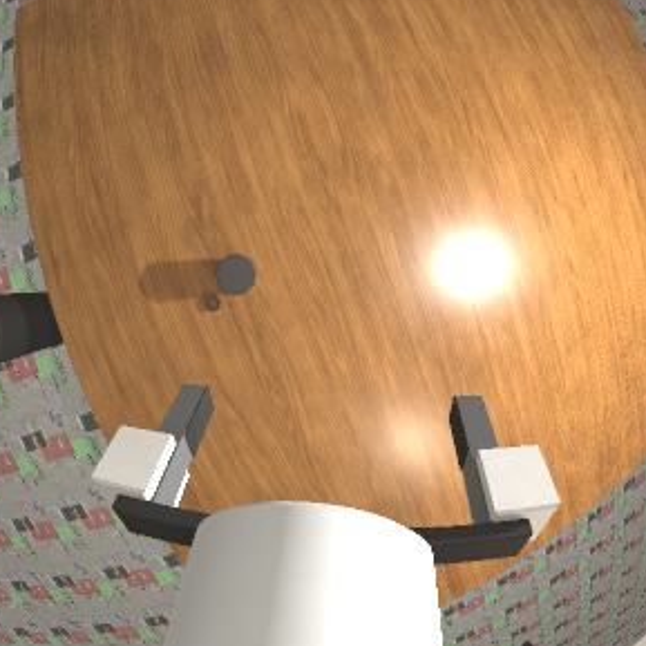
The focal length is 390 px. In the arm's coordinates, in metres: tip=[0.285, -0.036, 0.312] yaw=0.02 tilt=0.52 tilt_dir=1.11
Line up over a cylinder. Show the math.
Cylinder: pixel (235, 273)
Where the gripper would land: (281, 324)
Error right in the image ≈ -0.048 m
Error up in the image ≈ 0.053 m
Image right, in the arm's axes = (cos(yaw), sin(yaw)) = (cos(0.02), sin(0.02)) = (1.000, 0.020)
Image up, in the arm's axes = (-sin(yaw), cos(yaw)) = (-0.020, 1.000)
Move = error right * image right + error up * image up = -0.048 * (1.000, 0.020) + 0.053 * (-0.020, 1.000) = (-0.049, 0.052) m
Target = tip + move = (0.285, -0.036) + (-0.049, 0.052) = (0.236, 0.016) m
Distance to move = sqrt((-0.049)^2 + 0.052^2) = 0.071 m
Lined up before moving (within 0.02 m)? 0.071 >= 0.02, so no
